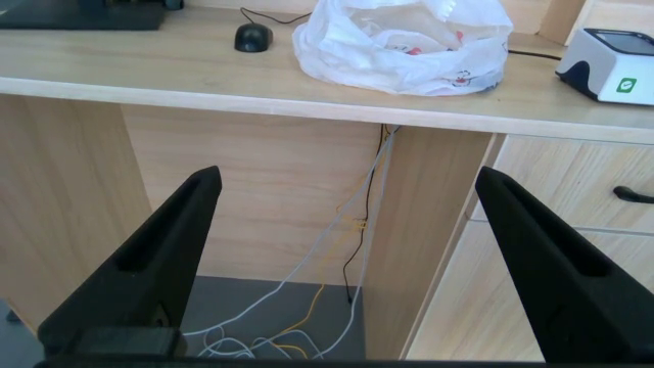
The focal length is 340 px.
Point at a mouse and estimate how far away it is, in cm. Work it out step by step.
Position in the image: (252, 41)
Opposite edges: (235, 36), (272, 39)
Size in pixels = sqrt((272 - 235)^2 + (39 - 36)^2) = 37 px
Actual size: about 5.7 cm
Depth = focal length * actual size / size in pixels = 340 * 5.7 / 37 = 52.4 cm
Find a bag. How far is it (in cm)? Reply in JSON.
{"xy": [362, 54], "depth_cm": 35.3}
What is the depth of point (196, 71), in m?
0.432
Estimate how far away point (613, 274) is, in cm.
8.1
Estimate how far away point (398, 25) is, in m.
0.573
